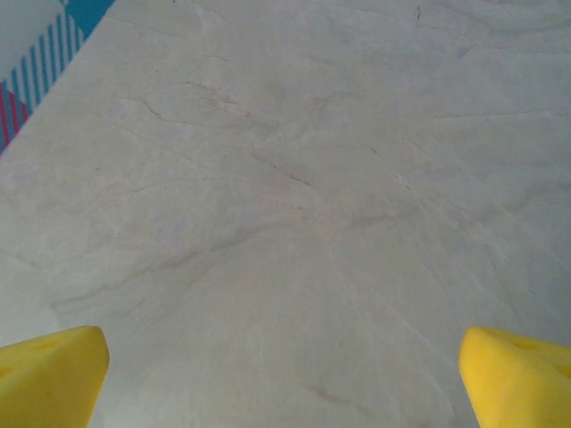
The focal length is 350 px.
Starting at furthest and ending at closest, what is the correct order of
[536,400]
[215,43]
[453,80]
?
[215,43] > [453,80] > [536,400]

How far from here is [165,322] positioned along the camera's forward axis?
168mm

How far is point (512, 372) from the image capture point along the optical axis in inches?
2.90

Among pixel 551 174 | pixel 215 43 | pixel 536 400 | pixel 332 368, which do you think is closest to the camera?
pixel 536 400

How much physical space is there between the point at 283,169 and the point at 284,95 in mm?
52

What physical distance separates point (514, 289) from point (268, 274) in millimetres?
111

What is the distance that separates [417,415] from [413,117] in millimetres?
148

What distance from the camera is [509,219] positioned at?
0.546 feet

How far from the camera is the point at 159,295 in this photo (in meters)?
0.174

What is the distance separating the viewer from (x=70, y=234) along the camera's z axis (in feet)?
0.636

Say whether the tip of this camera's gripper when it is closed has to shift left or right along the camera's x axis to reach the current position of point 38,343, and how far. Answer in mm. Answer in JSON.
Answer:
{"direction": "left", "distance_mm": 57}

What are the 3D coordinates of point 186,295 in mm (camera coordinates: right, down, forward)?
(-46, 40, 172)

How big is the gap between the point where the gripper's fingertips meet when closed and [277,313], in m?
0.071

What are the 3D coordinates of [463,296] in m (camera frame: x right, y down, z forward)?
(0.082, 0.036, 0.156)

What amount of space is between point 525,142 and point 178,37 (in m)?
0.228

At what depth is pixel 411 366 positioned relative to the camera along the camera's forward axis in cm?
14.7

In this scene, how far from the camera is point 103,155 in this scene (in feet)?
0.698

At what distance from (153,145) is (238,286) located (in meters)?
0.104

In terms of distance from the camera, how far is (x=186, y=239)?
0.184 meters

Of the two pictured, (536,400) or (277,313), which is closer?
(536,400)

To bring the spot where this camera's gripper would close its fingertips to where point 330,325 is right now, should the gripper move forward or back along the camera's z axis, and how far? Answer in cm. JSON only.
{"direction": "forward", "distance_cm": 6.5}

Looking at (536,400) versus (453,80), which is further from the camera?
(453,80)

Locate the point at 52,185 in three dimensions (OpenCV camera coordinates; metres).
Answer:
(-0.137, -0.018, 0.209)

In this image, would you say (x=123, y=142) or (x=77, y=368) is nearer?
(x=77, y=368)

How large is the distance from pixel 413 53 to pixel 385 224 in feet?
0.379

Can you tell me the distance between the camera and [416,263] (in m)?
0.164

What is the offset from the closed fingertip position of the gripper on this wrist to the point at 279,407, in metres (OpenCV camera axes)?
(-0.001, 0.047, 0.055)
